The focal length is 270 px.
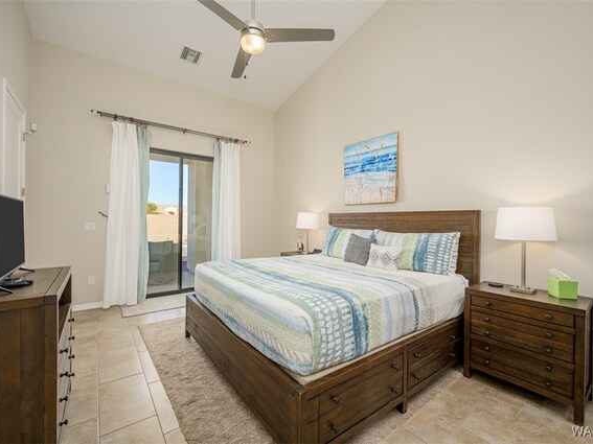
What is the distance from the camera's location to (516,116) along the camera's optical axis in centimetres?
233

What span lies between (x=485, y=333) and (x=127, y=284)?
424cm

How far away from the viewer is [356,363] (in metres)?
1.49

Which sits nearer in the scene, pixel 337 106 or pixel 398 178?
pixel 398 178

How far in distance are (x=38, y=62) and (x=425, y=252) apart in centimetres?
511

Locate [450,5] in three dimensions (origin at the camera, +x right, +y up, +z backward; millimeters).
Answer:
(1573, 2212, -2779)

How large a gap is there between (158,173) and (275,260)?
268cm

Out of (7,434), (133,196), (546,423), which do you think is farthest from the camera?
(133,196)

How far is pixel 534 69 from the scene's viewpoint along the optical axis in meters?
2.22

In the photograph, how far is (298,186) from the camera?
4922mm

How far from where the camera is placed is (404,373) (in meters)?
1.75

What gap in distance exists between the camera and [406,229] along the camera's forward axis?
3061 millimetres

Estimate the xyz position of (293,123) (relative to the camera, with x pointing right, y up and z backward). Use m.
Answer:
(-0.06, 1.83, -5.07)

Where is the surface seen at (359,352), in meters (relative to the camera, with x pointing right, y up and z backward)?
(0.35, -0.73, -1.52)

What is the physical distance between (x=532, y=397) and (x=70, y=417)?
3.09m

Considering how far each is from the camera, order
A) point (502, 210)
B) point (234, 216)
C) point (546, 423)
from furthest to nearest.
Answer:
point (234, 216) → point (502, 210) → point (546, 423)

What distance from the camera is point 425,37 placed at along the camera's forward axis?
301 centimetres

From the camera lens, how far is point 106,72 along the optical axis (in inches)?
152

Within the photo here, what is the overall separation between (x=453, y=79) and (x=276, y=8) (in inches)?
87.3

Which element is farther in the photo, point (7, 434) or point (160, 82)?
point (160, 82)

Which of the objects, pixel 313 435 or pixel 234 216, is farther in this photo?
pixel 234 216

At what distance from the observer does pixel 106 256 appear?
377cm

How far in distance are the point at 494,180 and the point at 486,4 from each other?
1.62m
